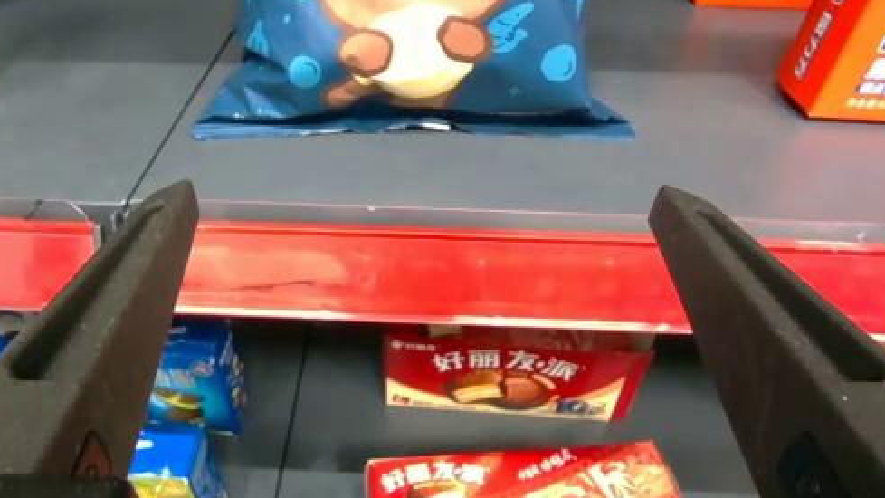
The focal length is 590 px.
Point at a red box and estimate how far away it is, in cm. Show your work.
Position in the image: (572, 491)
Edges: (368, 488), (677, 488)
Size in the image = 677 − 368 = 309 px
True size ≈ 25.0 cm
Distance = focal length × true size ÷ size in the image = 590 × 25.0 ÷ 309 = 47.7 cm
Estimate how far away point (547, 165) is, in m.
0.277
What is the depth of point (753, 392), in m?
0.090
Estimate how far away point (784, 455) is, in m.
0.082
